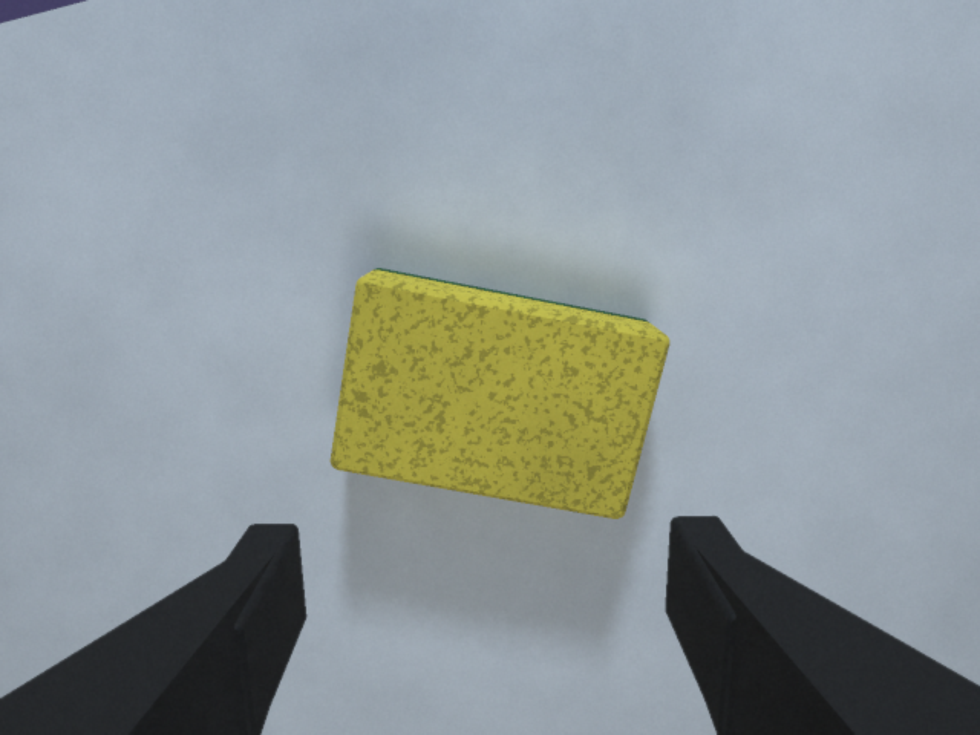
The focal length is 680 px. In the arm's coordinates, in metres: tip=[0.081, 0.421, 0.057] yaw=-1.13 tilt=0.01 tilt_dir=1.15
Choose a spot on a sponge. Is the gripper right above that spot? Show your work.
Sponge: pixel (495, 394)
Where the gripper would land: (486, 408)
Error right in the image ≈ 0.003 m
Error up in the image ≈ 0.005 m
Image right, in the arm's axes = (cos(yaw), sin(yaw)) = (cos(-1.13), sin(-1.13)) = (0.427, -0.904)
Image up, in the arm's axes = (-sin(yaw), cos(yaw)) = (0.904, 0.427)
Move = error right * image right + error up * image up = 0.003 * (0.427, -0.904) + 0.005 * (0.904, 0.427) = (0.006, -0.001) m
Target = tip + move = (0.081, 0.421) + (0.006, -0.001) = (0.087, 0.420) m
Length of the move = sqrt(0.006^2 + (-0.001)^2) = 0.006 m
Lined up (within 0.02 m)? 0.006 < 0.02, so yes
